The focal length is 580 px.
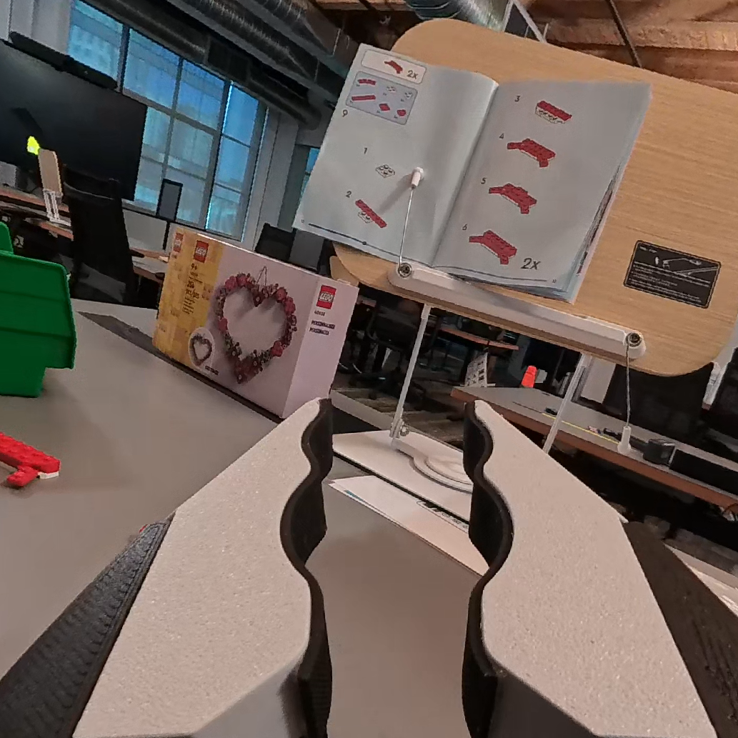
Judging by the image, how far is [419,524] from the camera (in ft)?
1.318

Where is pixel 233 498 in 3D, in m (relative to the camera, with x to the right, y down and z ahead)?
(-0.023, 0.024, 0.099)

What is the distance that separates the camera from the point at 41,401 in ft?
1.464

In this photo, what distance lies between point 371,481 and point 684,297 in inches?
11.64

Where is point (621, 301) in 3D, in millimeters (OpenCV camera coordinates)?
(209, -49, 475)

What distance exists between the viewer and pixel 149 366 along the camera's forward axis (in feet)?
2.042

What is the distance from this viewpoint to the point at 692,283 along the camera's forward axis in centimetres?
47.0

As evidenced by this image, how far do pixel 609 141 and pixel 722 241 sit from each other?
0.130 metres

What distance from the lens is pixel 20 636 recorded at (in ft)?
0.675

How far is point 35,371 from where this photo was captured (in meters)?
0.444

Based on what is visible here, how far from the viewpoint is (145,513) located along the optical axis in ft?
1.054

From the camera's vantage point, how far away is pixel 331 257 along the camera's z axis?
4.217 m

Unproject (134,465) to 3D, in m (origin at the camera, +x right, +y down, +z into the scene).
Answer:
(-0.151, 0.068, 0.378)

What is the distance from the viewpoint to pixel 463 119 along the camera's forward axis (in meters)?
0.518
